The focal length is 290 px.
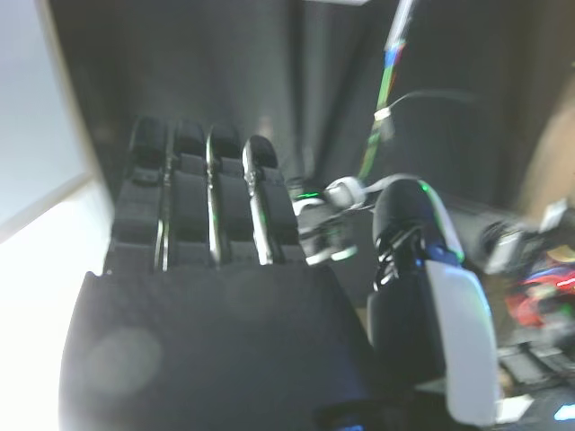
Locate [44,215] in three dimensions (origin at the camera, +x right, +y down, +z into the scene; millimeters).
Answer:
(-222, -15, 250)

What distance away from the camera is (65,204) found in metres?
0.276

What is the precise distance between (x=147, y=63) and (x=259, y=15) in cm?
28.0

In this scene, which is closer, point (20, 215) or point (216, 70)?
point (20, 215)

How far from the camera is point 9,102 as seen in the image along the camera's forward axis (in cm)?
21.2

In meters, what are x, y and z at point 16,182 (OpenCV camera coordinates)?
(-0.222, -0.040, 0.221)

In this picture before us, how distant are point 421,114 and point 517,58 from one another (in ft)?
1.343

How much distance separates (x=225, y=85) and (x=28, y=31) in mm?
517

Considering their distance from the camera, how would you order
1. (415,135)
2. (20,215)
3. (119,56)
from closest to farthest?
(20,215) → (119,56) → (415,135)

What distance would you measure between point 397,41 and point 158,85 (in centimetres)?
54.7

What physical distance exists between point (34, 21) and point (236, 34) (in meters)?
0.495

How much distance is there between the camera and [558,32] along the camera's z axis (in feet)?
3.017

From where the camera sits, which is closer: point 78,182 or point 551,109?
point 78,182

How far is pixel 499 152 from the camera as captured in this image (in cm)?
102.6

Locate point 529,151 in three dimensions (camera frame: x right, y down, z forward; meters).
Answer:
(0.931, -0.315, 1.069)

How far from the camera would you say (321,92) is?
745 mm

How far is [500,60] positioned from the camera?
2.963ft

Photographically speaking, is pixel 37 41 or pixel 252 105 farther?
pixel 252 105

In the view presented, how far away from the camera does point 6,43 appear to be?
0.680ft

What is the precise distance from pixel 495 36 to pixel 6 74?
3.974ft

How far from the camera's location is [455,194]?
103.1cm

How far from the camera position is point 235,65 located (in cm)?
67.7

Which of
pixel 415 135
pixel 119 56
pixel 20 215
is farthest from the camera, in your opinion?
pixel 415 135
